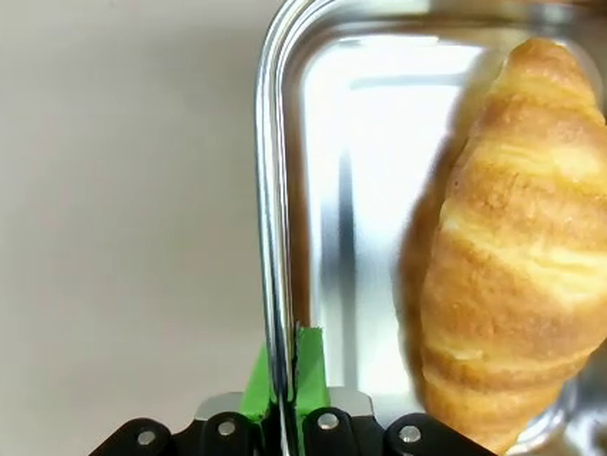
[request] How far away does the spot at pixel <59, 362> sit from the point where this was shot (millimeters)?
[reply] 348 mm
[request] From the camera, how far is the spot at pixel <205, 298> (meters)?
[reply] 0.347 m
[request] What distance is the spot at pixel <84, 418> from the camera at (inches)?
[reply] 14.1 in
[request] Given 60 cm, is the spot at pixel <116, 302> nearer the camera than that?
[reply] yes
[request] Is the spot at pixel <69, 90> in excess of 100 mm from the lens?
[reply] yes
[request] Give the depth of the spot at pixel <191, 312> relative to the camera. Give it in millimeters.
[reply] 348 mm
